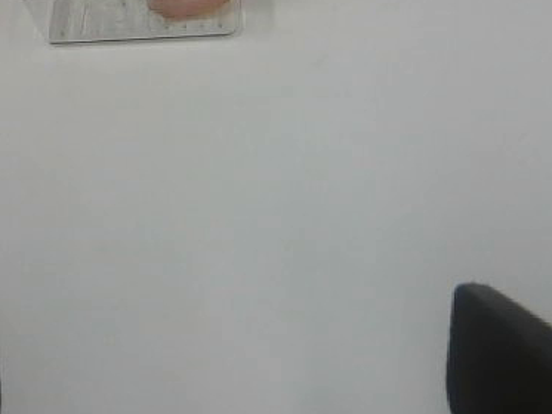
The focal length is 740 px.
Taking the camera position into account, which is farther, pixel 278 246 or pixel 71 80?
pixel 71 80

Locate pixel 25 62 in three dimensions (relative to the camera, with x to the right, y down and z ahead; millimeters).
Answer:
(-150, -86, 429)

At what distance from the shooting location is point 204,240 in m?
0.369

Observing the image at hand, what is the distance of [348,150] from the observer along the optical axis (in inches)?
15.62

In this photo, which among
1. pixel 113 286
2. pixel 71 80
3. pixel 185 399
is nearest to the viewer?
pixel 185 399

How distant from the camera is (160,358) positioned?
1.109 ft

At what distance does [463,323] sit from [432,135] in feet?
0.969

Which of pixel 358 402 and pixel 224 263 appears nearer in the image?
pixel 358 402

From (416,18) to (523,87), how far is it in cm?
7.5

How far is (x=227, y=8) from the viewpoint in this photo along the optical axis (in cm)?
42.6

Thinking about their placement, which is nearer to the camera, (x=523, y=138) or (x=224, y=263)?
(x=224, y=263)

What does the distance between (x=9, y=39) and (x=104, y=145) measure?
0.351 feet

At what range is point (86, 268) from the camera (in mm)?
360

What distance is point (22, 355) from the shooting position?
0.338 meters

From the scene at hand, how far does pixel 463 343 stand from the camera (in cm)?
11.8

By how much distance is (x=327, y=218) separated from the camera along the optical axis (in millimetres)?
375

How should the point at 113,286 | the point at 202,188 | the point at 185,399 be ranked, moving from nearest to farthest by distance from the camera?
1. the point at 185,399
2. the point at 113,286
3. the point at 202,188

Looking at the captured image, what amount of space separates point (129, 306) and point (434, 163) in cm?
17.2

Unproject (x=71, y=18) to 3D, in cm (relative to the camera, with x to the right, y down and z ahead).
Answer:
(-11.8, -11.0, 41.6)

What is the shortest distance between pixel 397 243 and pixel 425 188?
0.036 meters

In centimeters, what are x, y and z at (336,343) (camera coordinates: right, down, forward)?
(2.7, 6.1, 34.3)

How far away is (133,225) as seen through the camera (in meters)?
0.373

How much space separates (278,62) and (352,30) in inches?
2.00
